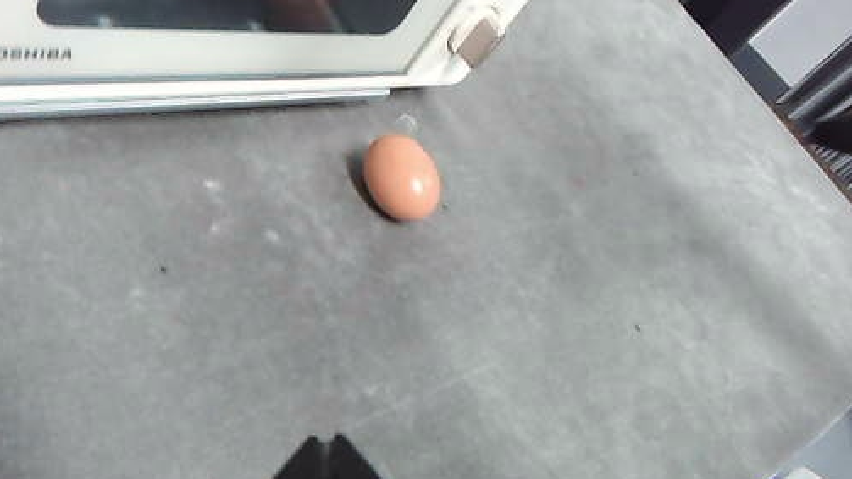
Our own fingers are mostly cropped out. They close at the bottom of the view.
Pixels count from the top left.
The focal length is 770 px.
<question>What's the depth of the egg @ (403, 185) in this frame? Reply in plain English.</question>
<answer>Roughly 0.477 m from the viewpoint.</answer>
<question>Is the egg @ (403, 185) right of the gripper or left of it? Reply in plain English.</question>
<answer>I'm going with right.</answer>
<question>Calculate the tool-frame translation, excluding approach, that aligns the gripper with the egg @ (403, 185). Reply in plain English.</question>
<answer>Shift 0.046 m right and 0.046 m down.</answer>
